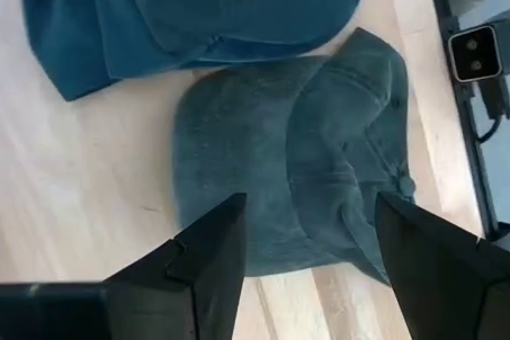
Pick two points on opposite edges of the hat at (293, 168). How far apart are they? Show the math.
Physical size ≈ 14.2 cm
Edges: (293, 59), (293, 269)
Size in the image = 269 - 59 = 210 px
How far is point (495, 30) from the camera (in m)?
0.292
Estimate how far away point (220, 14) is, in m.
0.194
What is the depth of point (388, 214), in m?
0.095
